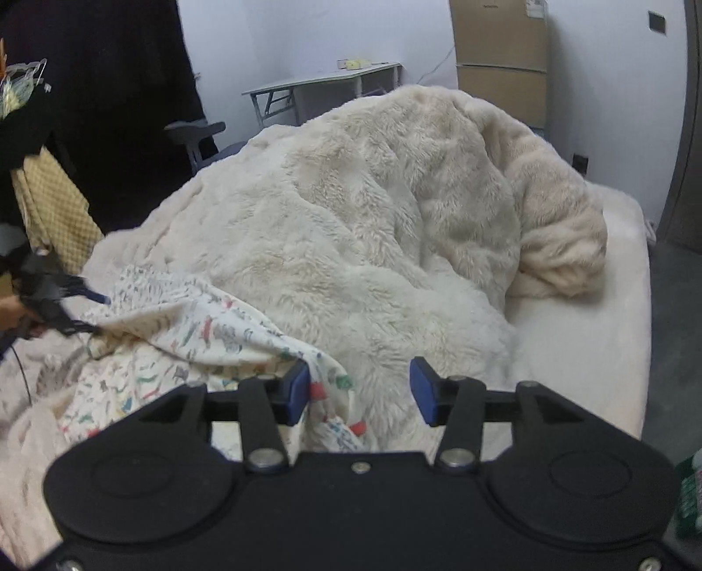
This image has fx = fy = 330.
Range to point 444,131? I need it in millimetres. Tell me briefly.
The distance between the lens and point 444,131 is 402 mm.
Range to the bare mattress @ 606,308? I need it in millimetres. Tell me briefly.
The distance between the lens and the bare mattress @ 606,308 is 459 mm.
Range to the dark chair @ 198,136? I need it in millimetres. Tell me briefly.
The distance between the lens and the dark chair @ 198,136 is 1343 mm.
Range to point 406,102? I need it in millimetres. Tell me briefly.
The distance between the lens and point 406,102 is 414 mm.
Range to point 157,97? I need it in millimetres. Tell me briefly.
The distance between the lens and point 157,97 is 1486 mm.
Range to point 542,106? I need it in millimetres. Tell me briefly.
The distance between the lens and point 542,106 is 1009 mm.
